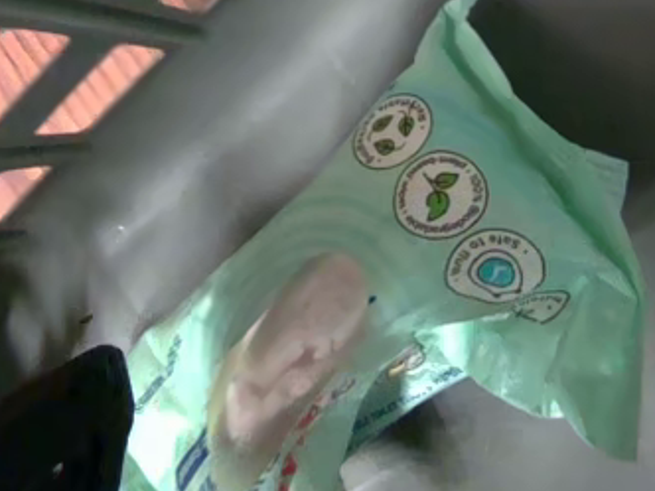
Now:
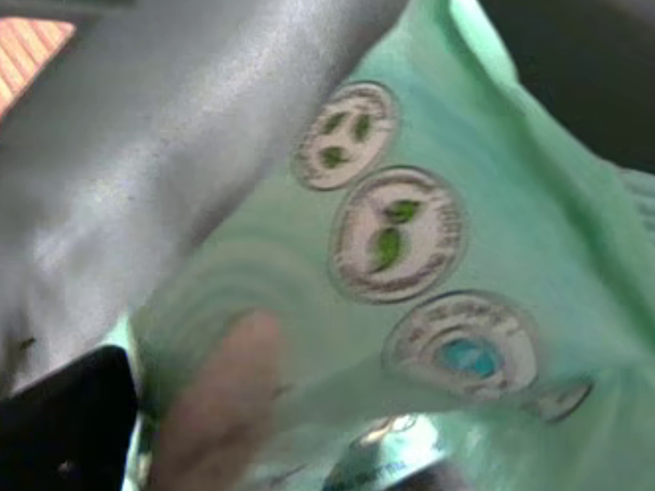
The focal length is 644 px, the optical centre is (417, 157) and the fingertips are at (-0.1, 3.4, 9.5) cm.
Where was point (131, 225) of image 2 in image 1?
[182, 215]
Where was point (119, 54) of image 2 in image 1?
[192, 75]
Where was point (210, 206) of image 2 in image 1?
[253, 196]
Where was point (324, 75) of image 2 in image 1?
[348, 95]
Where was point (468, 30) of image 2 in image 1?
[473, 59]
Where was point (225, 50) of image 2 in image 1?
[269, 74]
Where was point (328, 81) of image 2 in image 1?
[356, 99]
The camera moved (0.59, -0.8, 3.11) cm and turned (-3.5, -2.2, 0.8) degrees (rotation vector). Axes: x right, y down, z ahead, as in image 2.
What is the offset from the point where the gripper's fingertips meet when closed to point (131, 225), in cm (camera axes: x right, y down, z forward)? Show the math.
Match in image 1: (182, 215)
Lens distortion: small
With the camera's turn undone = (182, 215) rotated by (3.5, 2.2, -0.8) degrees = (211, 178)
Shift in x = 211 - 131 = 80 px
Pixels from centre = 211 - 417 = -206 px
Depth = (focal length * move right - pixels from centre * move ahead) / shift = (644 * 0.59 - (-206) * 3.11) / 80 = (379.96 - (-640.66)) / 80 = 1020.62 / 80 = 12.8 cm
Right of the camera = (x - centre x) * depth / focal length = (131 - 417) * 12.8 / 644 = -5.7 cm
Down from the camera = (y - centre y) * depth / focal length = (225 - 157) * 12.8 / 644 = 1.4 cm
Offset = (right, down, depth) - fingertips = (-5.7, 1.4, 12.8) - (-0.1, 3.4, 9.5) = (-5.6, -2.0, 3.3) cm
Would closing now pinch that exact spot? no
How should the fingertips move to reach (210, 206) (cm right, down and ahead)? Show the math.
Match in image 1: (253, 196)
Lens distortion: small
With the camera's turn undone = (253, 196) rotated by (3.5, 2.2, -0.8) degrees = (280, 159)
Shift in x = 280 - 210 = 70 px
Pixels from centre = 280 - 417 = -137 px
Depth = (focal length * move right - pixels from centre * move ahead) / shift = (644 * 0.59 - (-137) * 3.11) / 70 = (379.96 - (-426.07)) / 70 = 806.03 / 70 = 11.5 cm
Right of the camera = (x - centre x) * depth / focal length = (210 - 417) * 11.5 / 644 = -3.7 cm
Down from the camera = (y - centre y) * depth / focal length = (206 - 157) * 11.5 / 644 = 0.9 cm
Offset = (right, down, depth) - fingertips = (-3.7, 0.9, 11.5) - (-0.1, 3.4, 9.5) = (-3.6, -2.5, 2.0) cm
Would closing now pinch that exact spot? no
